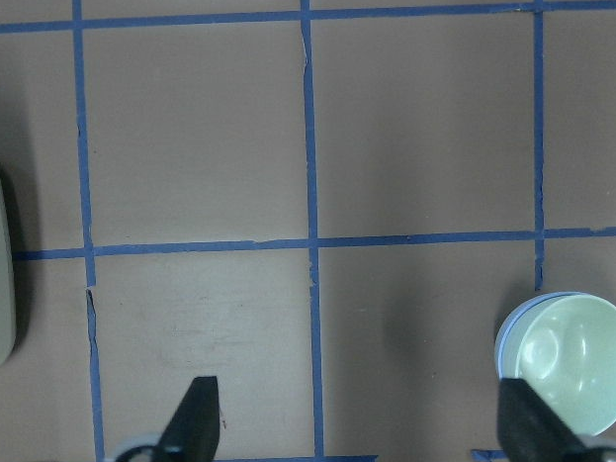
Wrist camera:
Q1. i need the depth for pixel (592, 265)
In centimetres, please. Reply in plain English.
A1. 49.2 cm.

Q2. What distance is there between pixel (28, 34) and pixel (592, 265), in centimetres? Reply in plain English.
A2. Roughly 65.3 cm in a straight line.

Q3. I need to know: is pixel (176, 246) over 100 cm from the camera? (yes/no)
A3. no

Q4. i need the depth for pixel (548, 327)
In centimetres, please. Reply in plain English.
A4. The camera is 48.0 cm from pixel (548, 327).

